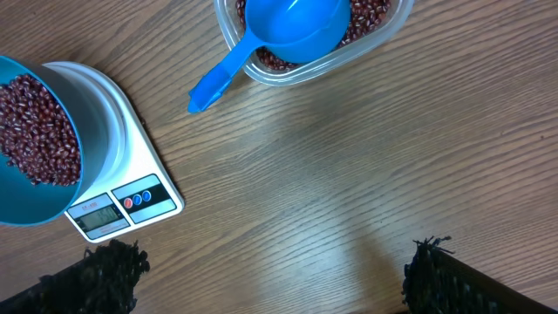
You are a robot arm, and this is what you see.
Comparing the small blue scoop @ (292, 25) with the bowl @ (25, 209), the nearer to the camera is the small blue scoop.
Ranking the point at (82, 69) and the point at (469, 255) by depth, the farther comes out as the point at (469, 255).
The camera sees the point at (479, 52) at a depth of 29.9cm.
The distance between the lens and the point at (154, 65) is 32.9cm.
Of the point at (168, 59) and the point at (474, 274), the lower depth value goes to the point at (474, 274).
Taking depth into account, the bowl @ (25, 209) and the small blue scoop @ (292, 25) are 32.9cm apart.
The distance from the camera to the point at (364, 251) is 37.2cm.
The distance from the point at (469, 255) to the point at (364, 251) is 13.3cm.
